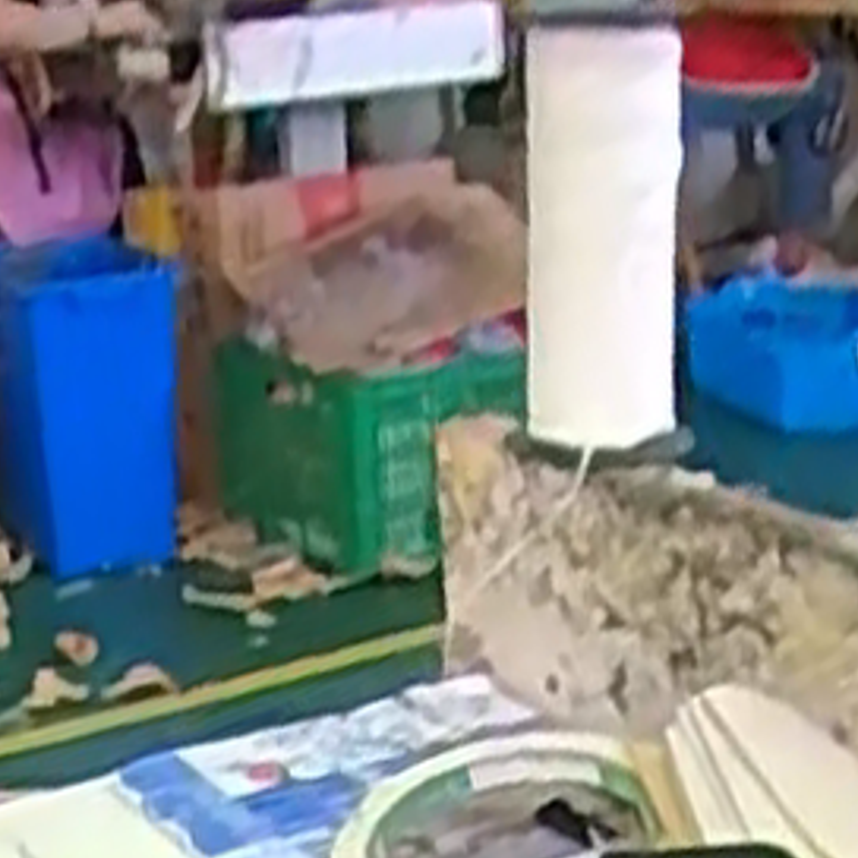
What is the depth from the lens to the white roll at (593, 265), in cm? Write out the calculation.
Edges: (604, 25), (604, 454)
Real size parallel to the image plane ≈ 13.6 cm
Size in the image = 454 - 25 = 429 px
Focal length ≈ 2130 px
Distance from the camera = focal length · real size / size in the image = 2130 · 13.6 / 429 = 67.5 cm
